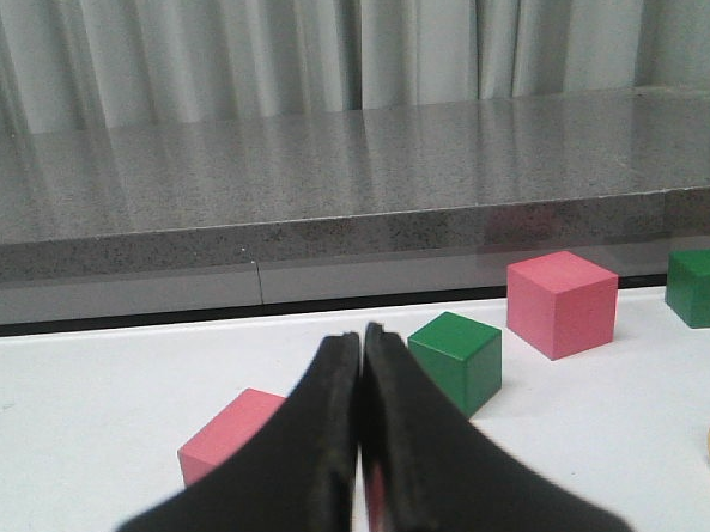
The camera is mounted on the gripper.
What's the camera depth reading for the spot at <568, 384>, in cm? Format: JSON
=> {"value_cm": 43.0}
Of the two, the spot at <370, 114> and the spot at <528, 248>, which is closest to the camera? Format: JSON
=> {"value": "spot at <528, 248>"}
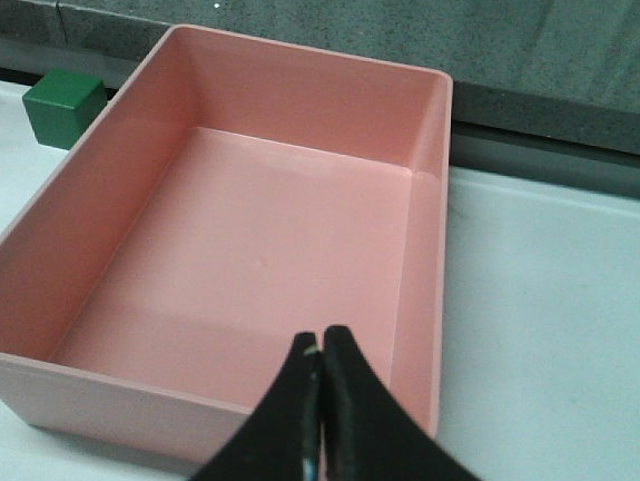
What's the camera depth reading for the spot at <370, 157>, in cm? Format: JSON
=> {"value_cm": 52.3}
Of the two, the spot at <193, 259> and the spot at <407, 135>, which is closest to the camera? Format: JSON
=> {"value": "spot at <193, 259>"}
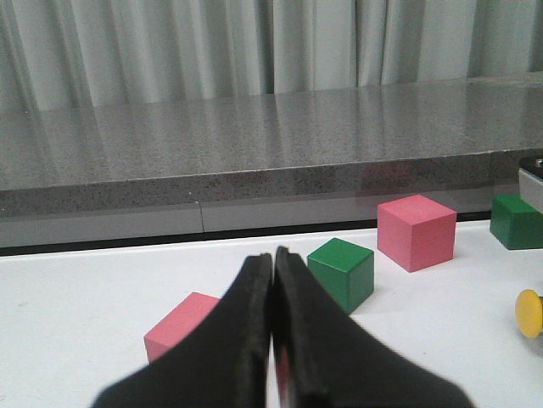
What's the camera depth reading for the spot at <152, 382>, in cm? Format: JSON
=> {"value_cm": 6.1}
Of the two, the spot at <510, 156> and the spot at <427, 321>, which is closest to the camera? Format: JSON
=> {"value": "spot at <427, 321>"}
